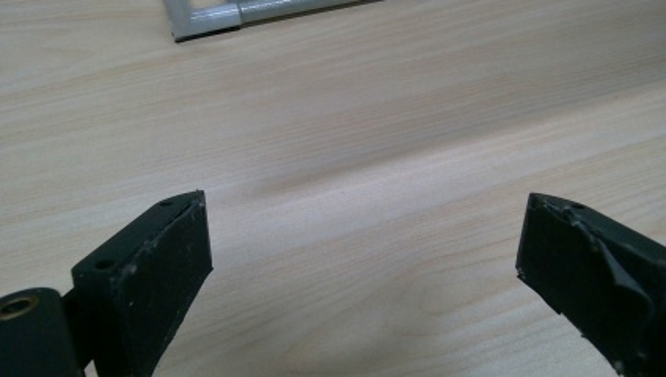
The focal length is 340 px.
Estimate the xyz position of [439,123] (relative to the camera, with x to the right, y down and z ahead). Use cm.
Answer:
(5.1, -3.1, 16.3)

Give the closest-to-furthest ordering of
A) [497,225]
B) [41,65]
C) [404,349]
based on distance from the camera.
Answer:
1. [404,349]
2. [497,225]
3. [41,65]

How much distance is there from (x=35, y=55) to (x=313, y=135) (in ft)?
0.489

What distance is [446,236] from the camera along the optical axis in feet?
0.448

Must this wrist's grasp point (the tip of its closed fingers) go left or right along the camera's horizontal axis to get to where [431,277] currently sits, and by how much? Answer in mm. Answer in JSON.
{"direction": "right", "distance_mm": 27}

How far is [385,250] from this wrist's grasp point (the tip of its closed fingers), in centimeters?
2.7

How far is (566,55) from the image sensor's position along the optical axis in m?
0.191

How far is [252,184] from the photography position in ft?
0.469

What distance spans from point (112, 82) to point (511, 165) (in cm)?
19.4

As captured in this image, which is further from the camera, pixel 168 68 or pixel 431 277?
pixel 168 68

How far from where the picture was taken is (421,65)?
7.12 inches

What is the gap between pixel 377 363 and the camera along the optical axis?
114mm

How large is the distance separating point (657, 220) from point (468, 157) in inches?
3.24

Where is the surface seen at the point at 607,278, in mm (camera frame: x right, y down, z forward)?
(54, 18, 67)

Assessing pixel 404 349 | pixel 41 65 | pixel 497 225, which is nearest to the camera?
pixel 404 349

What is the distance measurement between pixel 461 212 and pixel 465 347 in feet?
0.170

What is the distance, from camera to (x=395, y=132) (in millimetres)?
159

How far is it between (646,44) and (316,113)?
200 millimetres

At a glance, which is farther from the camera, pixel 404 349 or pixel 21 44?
pixel 21 44

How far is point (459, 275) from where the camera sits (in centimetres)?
12.9

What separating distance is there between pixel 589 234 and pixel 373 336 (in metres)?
0.074

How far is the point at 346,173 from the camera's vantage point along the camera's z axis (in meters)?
0.148

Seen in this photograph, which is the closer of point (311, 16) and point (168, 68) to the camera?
point (168, 68)

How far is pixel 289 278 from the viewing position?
125mm

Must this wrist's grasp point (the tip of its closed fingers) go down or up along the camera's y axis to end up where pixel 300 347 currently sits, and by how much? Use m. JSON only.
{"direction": "down", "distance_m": 0.046}

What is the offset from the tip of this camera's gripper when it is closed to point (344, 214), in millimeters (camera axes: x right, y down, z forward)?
(-5, 3, 25)

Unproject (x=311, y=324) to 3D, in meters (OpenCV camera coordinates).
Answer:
(-0.007, 0.047, 0.118)
